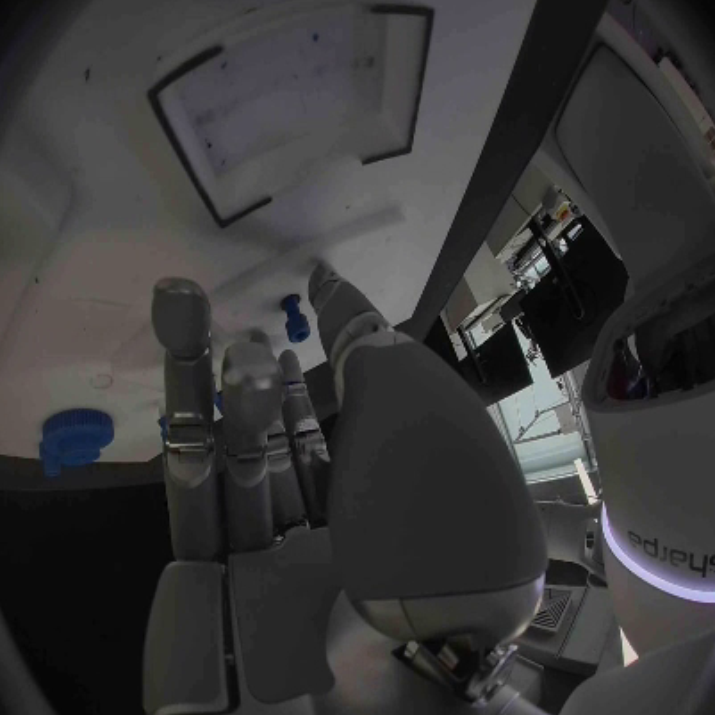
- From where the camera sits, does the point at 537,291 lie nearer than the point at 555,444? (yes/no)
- yes
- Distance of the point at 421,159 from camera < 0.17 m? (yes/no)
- yes
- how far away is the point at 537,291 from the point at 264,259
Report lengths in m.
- I'd say 1.211 m.
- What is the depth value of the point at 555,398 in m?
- 2.411 m, roughly.
